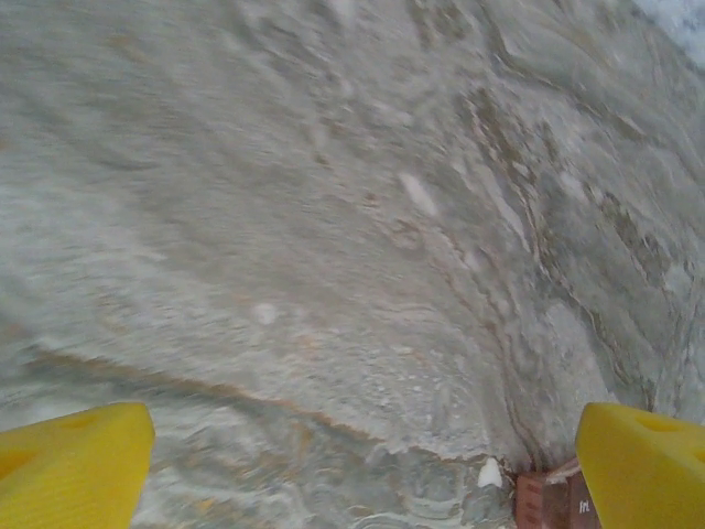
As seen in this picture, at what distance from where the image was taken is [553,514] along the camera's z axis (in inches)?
10.39

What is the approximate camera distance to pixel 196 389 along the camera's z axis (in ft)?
0.603

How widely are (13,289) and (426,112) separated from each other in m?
0.222

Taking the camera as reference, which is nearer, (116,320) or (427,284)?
(116,320)

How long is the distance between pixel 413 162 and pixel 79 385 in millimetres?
197

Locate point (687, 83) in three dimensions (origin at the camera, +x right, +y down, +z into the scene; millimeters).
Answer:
(352, -194, 456)

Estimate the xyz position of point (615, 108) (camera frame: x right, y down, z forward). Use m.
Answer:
(0.226, -0.137, 0.375)

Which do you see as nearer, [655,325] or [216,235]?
[216,235]

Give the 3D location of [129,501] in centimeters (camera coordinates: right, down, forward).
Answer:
(-4.6, 4.7, 8.6)

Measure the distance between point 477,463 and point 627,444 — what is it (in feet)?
0.686

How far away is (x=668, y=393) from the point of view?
38.9 cm

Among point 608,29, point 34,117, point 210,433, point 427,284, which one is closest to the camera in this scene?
point 34,117

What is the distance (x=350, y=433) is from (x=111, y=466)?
15.6 centimetres

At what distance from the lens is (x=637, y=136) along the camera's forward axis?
392 mm

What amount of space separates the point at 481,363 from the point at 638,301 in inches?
7.78

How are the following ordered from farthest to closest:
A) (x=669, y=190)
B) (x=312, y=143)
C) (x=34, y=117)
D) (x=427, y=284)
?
(x=669, y=190)
(x=427, y=284)
(x=312, y=143)
(x=34, y=117)

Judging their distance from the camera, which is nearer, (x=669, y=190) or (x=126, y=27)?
(x=126, y=27)

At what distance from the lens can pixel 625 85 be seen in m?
0.387

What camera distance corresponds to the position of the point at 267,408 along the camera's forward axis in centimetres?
19.9

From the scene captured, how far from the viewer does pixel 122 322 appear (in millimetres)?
171

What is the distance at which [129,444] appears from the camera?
84mm

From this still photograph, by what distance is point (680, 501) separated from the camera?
65mm

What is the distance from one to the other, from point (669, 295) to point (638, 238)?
0.235 ft
